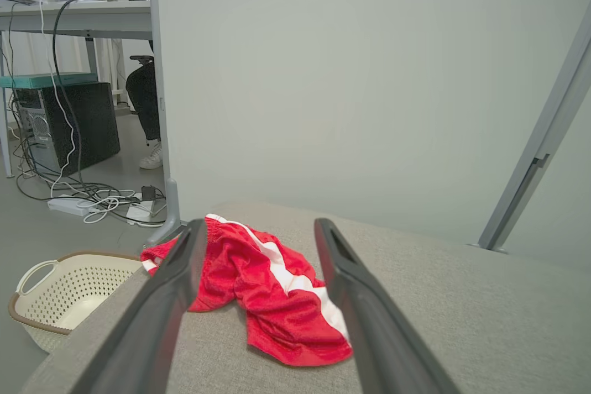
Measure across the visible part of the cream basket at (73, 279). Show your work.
Actual size: about 24.0 cm
Endpoints: (24, 326), (101, 253)
Size in the image = sqrt((101 - 24)^2 + (326 - 253)^2) = 106 px
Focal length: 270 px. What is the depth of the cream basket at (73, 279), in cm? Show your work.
Depth = focal length * actual size / size in the image = 270 * 24.0 / 106 = 61.1 cm
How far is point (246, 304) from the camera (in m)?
0.28
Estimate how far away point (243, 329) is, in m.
0.29
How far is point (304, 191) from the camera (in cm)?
82.4
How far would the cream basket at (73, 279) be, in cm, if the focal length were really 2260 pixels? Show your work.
Depth = focal length * actual size / size in the image = 2260 * 24.0 / 106 = 511.7 cm
